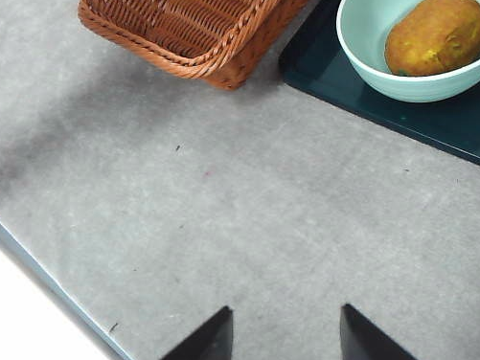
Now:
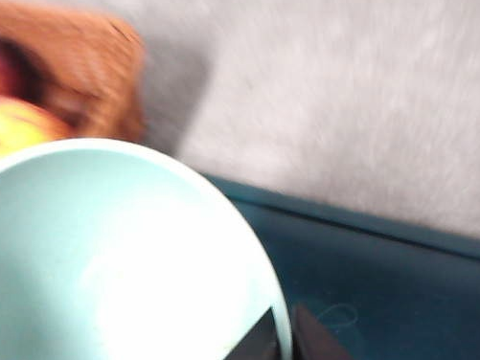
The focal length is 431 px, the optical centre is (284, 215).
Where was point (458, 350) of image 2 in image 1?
out of view
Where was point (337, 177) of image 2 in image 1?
out of view
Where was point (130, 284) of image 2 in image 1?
out of view
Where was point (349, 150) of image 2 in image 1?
out of view
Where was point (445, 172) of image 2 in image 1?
out of view
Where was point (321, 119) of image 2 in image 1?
out of view
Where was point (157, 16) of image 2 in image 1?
out of view
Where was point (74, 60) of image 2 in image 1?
out of view
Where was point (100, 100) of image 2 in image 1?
out of view
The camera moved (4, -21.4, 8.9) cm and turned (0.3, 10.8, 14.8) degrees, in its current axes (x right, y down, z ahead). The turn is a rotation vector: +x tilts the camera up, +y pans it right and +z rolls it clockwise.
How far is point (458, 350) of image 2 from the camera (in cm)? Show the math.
Match in image 1: out of view, so can't triangulate
Depth ≈ 23.4 cm
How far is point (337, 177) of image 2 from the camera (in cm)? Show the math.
Match in image 1: out of view, so can't triangulate
Depth ≈ 28.3 cm
